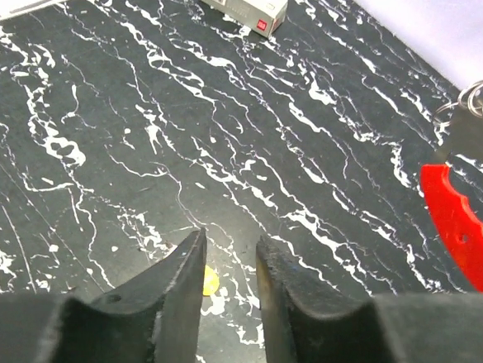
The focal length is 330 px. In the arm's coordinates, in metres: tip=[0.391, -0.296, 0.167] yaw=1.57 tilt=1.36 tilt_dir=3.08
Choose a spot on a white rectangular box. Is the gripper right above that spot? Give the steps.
White rectangular box: pixel (262, 16)
Going straight down, the gripper lands at: (186, 300)
Gap right in the picture ≈ 0.071 m
Gap up in the picture ≈ 0.367 m
Picture right, in the arm's axes = (cos(yaw), sin(yaw)) = (cos(1.57), sin(1.57)) = (0.001, 1.000)
Picture up, in the arm's axes = (-sin(yaw), cos(yaw)) = (-1.000, 0.001)
Move = gap right * picture right + gap up * picture up = 0.071 * (0.001, 1.000) + 0.367 * (-1.000, 0.001) = (-0.367, 0.071) m
Target = tip + move = (0.391, -0.296) + (-0.367, 0.071) = (0.024, -0.225) m
Distance to move = sqrt((-0.367)^2 + 0.071^2) = 0.374 m
Lined up (within 0.02 m)? 0.374 >= 0.02, so no
